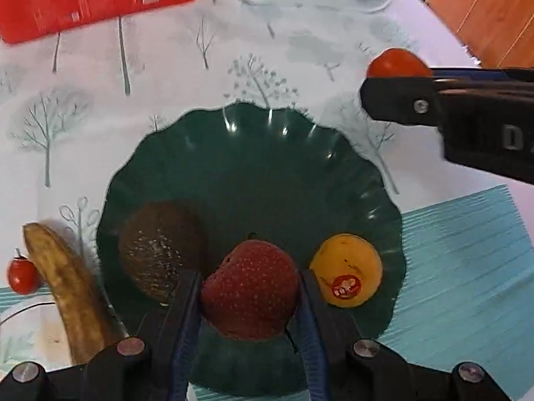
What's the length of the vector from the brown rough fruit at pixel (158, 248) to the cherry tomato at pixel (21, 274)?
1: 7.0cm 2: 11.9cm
2
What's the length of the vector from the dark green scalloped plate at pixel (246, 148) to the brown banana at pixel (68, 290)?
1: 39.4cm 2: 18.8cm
2
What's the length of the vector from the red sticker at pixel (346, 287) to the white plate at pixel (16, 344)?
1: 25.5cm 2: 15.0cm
1
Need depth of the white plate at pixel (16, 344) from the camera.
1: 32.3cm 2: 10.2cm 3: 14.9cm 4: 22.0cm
4
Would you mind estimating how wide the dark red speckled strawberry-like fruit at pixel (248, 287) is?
3.3cm.
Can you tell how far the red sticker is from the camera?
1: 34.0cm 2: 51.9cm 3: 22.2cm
3
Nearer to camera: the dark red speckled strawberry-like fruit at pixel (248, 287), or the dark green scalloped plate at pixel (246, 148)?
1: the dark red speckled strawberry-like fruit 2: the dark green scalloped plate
1
